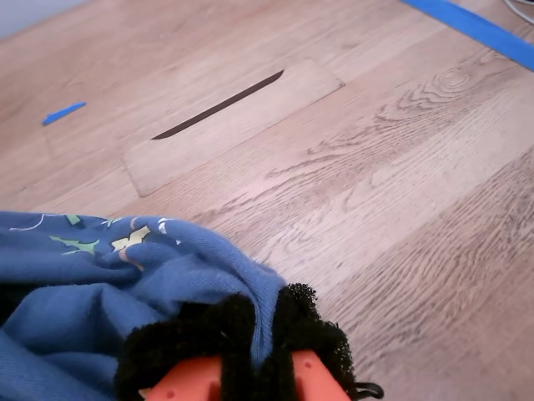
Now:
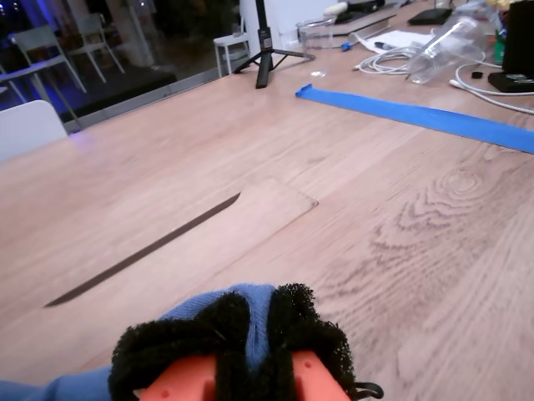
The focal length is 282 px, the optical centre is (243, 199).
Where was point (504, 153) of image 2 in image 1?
[496, 59]
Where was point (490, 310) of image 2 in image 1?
[433, 158]
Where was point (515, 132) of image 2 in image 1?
[513, 42]
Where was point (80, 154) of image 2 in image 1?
[130, 16]
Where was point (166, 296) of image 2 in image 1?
[235, 139]
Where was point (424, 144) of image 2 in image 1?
[440, 42]
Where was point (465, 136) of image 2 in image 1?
[474, 39]
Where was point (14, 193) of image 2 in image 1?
[82, 51]
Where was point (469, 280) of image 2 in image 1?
[428, 142]
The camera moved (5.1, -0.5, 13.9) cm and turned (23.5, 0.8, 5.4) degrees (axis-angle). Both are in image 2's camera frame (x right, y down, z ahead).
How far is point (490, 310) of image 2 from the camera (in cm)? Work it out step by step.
Same point in image 1: (433, 158)
Lens distortion: small
Without the rotation = (433, 158) rotated by (-23.5, -0.8, -5.4) degrees = (430, 257)
Shift in x = 430 − 490 = -60 px
Pixels from centre = 430 − 243 = 187 px
Depth = (focal length × move right − pixels from centre × move ahead) / shift = (282 × 5.1 − 187 × 13.9) / (-60) = (1438.2 − 2599.3) / (-60) = -1161.1 / (-60) = 19.4 cm
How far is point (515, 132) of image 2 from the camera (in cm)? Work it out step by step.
Same point in image 1: (513, 42)
Lens distortion: too large to triangulate
Depth by eye ≈ 32.7 cm
